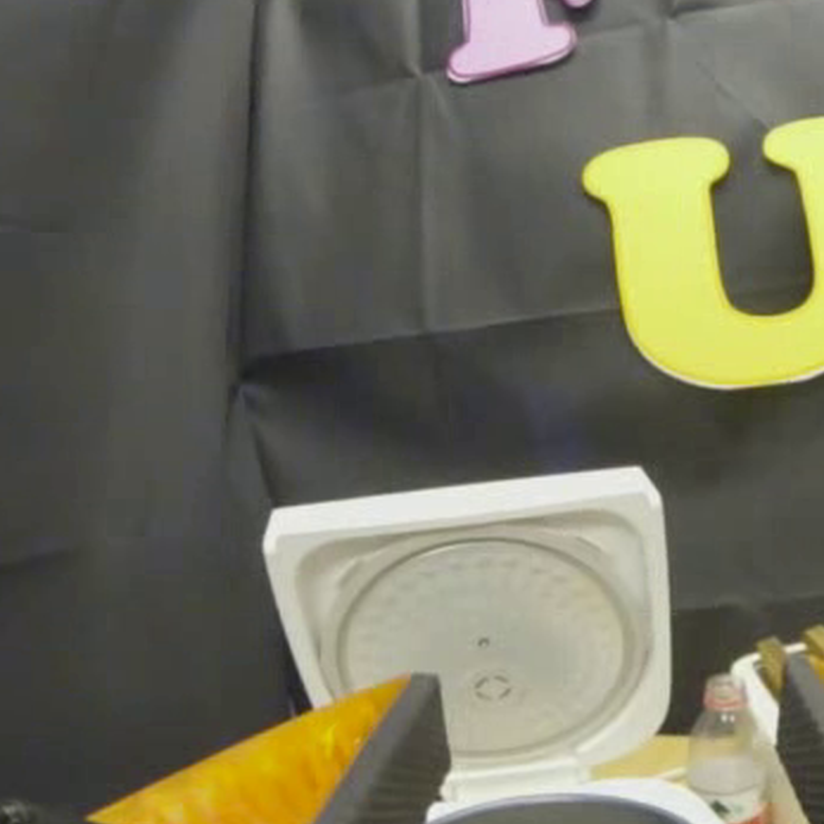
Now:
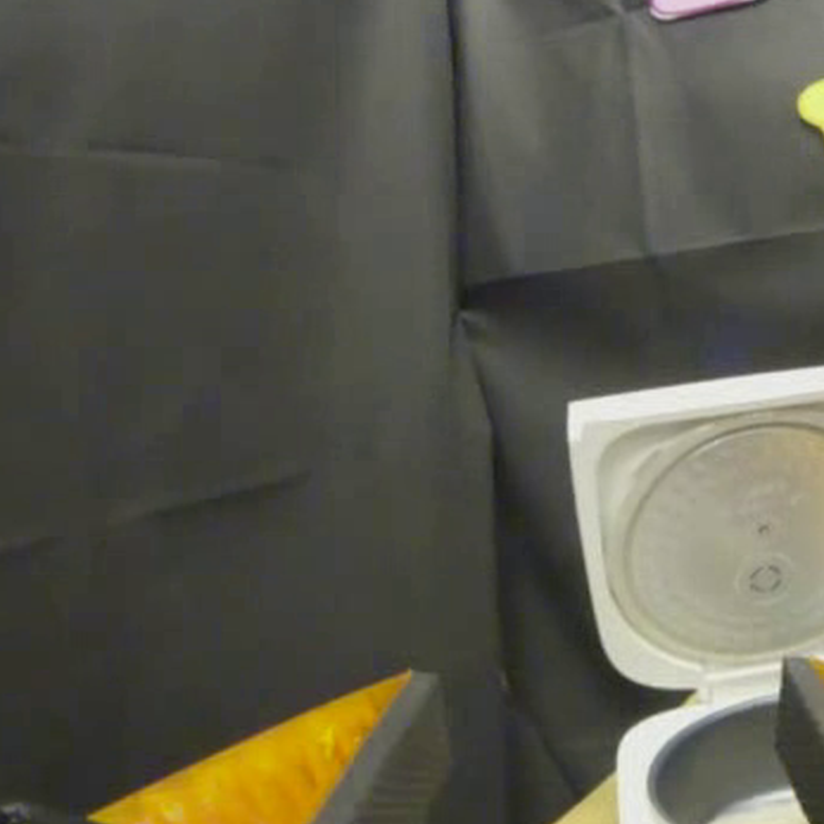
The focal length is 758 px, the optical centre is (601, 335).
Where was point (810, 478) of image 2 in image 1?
[530, 592]
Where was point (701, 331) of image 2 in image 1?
[475, 409]
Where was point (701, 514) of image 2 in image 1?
[415, 626]
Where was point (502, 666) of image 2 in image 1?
hidden
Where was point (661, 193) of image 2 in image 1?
[441, 267]
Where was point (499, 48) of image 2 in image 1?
[296, 107]
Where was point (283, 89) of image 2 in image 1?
[69, 148]
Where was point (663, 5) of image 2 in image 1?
[460, 67]
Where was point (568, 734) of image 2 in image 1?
hidden
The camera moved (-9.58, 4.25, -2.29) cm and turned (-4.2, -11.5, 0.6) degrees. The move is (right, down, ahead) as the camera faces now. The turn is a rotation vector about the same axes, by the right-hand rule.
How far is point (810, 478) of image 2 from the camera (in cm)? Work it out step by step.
In image 1: (530, 592)
Lens distortion: too large to triangulate
Depth by eye ≈ 50.1 cm
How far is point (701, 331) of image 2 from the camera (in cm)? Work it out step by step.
In image 1: (475, 409)
Lens distortion: too large to triangulate
Depth by eye ≈ 96.3 cm
